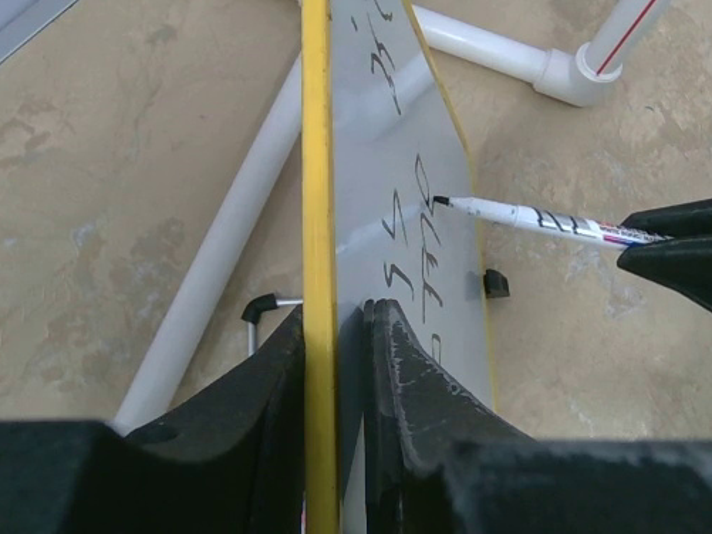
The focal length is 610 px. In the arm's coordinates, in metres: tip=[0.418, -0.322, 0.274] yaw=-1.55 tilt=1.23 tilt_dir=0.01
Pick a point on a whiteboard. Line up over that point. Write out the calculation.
Whiteboard: pixel (408, 247)
Going straight down, the gripper lands at: (348, 309)
Gap right in the image ≈ 0.020 m
Gap up in the image ≈ 0.032 m
Image right, in the arm's axes = (cos(yaw), sin(yaw)) = (cos(-1.55), sin(-1.55)) = (0.021, -1.000)
Image up, in the arm's axes = (-sin(yaw), cos(yaw)) = (1.000, 0.021)
Move = gap right × image right + gap up × image up = 0.020 × (0.021, -1.000) + 0.032 × (1.000, 0.021) = (0.032, -0.019) m
Goal = tip + move = (0.418, -0.322) + (0.032, -0.019) = (0.450, -0.341) m
Length of the move = √(0.032² + (-0.019)²) = 0.037 m
Already lined up (within 0.02 m)? 0.037 ≥ 0.02, so no
